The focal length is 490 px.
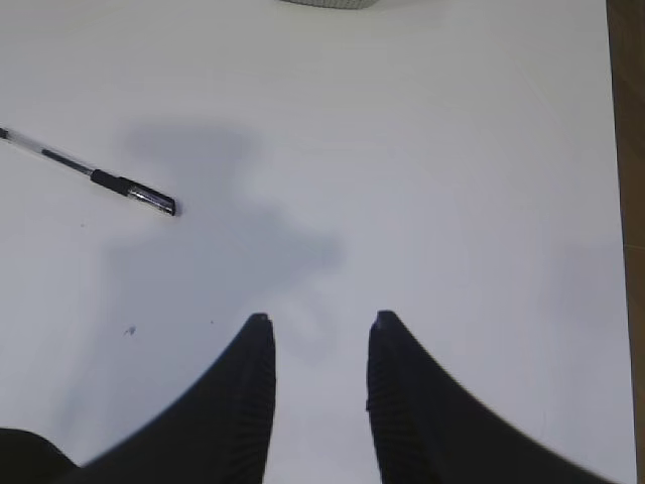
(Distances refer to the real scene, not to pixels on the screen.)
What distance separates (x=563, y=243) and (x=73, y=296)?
1.277 feet

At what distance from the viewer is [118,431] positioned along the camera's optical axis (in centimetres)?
34.2

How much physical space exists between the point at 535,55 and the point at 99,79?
1.266 feet

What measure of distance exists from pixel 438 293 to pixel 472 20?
0.26 metres

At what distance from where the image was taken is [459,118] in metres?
0.44

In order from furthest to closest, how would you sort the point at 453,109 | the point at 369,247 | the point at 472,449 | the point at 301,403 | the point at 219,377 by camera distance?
the point at 453,109, the point at 369,247, the point at 301,403, the point at 219,377, the point at 472,449

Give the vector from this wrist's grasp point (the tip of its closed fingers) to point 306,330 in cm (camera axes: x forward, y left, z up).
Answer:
(25.4, 1.2, -5.6)

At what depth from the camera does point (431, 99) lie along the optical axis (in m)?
0.44

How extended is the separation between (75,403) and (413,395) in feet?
1.10

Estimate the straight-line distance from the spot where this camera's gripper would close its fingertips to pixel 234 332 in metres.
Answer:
0.26

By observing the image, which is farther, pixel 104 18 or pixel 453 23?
pixel 453 23

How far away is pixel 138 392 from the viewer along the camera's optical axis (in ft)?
1.15

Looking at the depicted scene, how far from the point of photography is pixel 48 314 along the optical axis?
1.168 feet

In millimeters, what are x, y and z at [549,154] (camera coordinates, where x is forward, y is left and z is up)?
(439, -198, 60)

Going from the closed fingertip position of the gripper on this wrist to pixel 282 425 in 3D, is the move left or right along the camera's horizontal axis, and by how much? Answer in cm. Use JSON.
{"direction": "left", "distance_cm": 2.9}

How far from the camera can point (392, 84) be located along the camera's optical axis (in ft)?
1.44

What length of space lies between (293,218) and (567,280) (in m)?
0.23

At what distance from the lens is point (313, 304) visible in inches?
14.97

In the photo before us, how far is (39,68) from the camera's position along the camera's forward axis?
40.2 cm

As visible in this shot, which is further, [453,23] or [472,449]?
[453,23]

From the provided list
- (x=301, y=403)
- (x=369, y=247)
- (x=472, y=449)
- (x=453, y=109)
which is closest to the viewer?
(x=472, y=449)

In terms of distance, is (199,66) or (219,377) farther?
(199,66)

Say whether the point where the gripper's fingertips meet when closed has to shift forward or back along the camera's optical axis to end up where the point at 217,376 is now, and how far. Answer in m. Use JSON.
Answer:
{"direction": "back", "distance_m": 0.034}

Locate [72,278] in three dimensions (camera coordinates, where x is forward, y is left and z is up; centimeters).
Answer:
(36.4, 18.4, -4.1)

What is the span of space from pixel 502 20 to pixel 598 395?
0.34m

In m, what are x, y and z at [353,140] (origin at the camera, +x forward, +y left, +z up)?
(0.420, -0.024, 0.070)

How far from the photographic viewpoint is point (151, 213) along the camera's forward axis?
1.256ft
